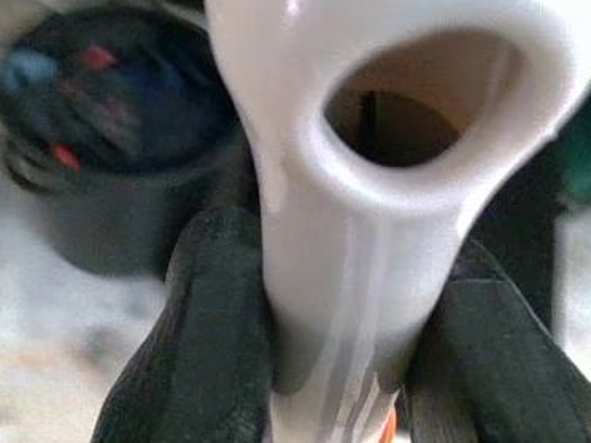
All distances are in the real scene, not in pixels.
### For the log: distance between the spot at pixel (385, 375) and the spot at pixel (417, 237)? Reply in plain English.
A string stretched from the spot at pixel (385, 375) to the spot at pixel (417, 237) would measure 26 mm.

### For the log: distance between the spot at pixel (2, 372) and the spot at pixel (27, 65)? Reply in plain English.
A string stretched from the spot at pixel (2, 372) to the spot at pixel (27, 65) would measure 361 mm.

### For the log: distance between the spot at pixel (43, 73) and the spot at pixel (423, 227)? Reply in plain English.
A string stretched from the spot at pixel (43, 73) to the spot at pixel (423, 227) would measure 694 mm.

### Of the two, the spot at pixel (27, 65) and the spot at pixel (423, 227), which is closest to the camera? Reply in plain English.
For the spot at pixel (27, 65) versus the spot at pixel (423, 227), closer to the camera is the spot at pixel (423, 227).

